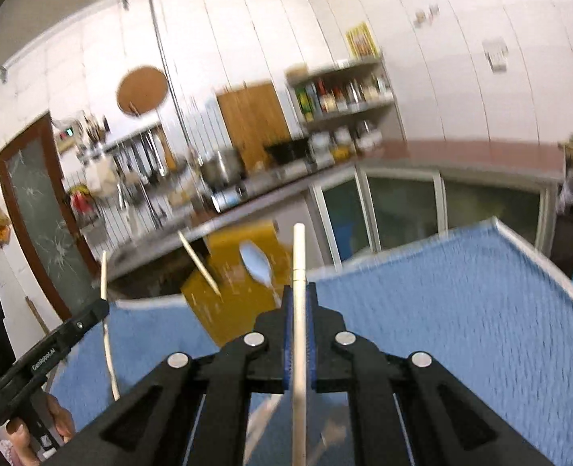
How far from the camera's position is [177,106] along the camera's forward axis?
136.4cm

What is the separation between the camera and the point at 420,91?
1.24 meters

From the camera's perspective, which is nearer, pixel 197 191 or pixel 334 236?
pixel 334 236

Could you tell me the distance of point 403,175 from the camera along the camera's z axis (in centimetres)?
105.9

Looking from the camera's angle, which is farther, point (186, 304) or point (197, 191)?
point (197, 191)

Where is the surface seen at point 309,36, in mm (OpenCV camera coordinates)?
(172, -1664, 1607)

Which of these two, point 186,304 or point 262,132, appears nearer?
point 186,304

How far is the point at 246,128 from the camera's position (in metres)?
1.58

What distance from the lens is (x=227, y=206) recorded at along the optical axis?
1.17 meters

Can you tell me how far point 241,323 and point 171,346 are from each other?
0.21 meters

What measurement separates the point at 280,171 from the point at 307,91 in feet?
2.76

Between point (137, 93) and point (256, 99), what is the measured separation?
0.84 metres

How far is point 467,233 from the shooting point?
0.40m

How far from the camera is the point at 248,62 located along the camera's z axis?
1.48m

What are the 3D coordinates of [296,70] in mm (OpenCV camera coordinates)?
(59, -1163, 1502)

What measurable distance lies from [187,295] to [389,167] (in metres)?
1.11

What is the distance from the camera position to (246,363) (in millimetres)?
67

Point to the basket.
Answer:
(232, 284)
